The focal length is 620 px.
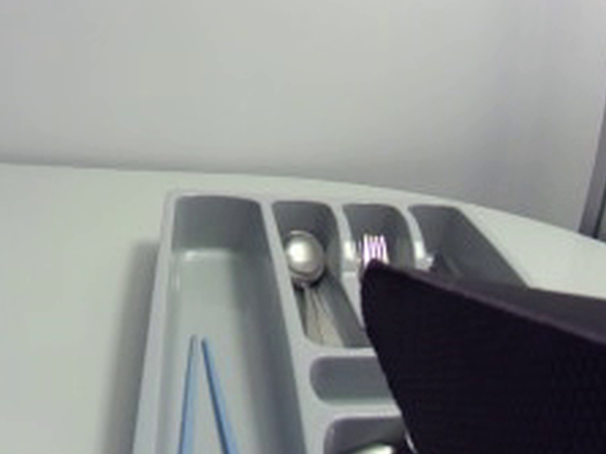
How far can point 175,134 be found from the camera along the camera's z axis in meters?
0.790

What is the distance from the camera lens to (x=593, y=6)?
859mm

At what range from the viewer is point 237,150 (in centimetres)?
81.8

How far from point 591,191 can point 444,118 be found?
0.245 meters

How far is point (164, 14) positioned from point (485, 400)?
0.735 meters

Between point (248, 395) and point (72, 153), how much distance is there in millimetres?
510

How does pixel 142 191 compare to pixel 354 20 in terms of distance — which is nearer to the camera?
pixel 142 191

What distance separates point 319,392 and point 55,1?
58.8cm

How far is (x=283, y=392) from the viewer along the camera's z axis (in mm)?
356

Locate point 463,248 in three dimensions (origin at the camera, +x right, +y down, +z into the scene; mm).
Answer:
(149, 23, 564)

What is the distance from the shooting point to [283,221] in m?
0.567

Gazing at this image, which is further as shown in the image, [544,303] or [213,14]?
[213,14]

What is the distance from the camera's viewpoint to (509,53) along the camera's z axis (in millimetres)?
855

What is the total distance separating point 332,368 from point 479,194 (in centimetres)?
63.9

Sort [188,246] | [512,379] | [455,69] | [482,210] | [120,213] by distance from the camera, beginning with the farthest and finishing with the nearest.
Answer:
[455,69]
[482,210]
[120,213]
[188,246]
[512,379]

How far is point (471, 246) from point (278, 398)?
262 mm

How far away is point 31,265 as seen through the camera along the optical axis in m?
0.502

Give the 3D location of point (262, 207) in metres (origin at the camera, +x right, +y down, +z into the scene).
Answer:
(-0.035, -0.016, 0.538)

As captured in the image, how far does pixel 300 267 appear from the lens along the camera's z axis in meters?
0.531

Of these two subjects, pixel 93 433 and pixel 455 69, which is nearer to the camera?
pixel 93 433

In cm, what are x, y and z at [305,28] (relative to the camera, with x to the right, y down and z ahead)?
(0.8, -25.5, 77.4)

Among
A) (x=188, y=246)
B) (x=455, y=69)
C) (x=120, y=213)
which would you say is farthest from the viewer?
(x=455, y=69)

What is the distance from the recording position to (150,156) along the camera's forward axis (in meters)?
0.794
